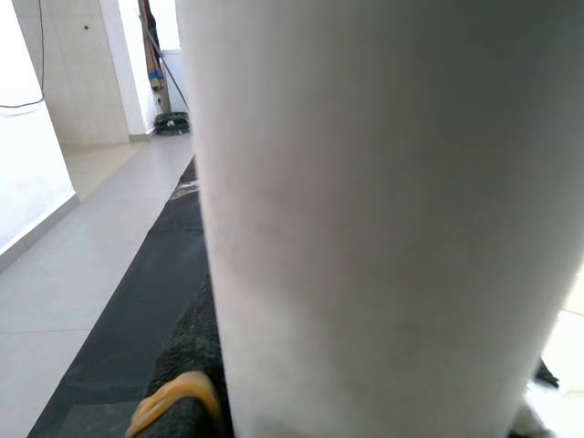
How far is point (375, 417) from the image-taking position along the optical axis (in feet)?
0.199

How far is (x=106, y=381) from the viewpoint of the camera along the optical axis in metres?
0.228

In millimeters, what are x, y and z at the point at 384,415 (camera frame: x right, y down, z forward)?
(15, 33, 60)

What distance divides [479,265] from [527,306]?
0.039ft

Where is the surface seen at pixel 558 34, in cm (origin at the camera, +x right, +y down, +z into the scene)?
(2.7, -1.9, 3.8)

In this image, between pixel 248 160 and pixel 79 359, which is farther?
pixel 79 359

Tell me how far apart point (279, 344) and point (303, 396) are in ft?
0.035

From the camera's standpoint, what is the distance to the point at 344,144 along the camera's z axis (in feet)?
0.146

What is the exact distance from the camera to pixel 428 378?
2.22 inches

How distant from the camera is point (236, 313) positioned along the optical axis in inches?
2.43

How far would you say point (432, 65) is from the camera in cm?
3.9

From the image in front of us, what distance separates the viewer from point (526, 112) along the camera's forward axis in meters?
0.041

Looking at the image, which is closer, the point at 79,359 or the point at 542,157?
the point at 542,157

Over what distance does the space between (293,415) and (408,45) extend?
59 millimetres

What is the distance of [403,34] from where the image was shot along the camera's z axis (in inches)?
1.54

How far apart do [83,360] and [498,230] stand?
0.272 meters

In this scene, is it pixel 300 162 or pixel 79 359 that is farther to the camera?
pixel 79 359
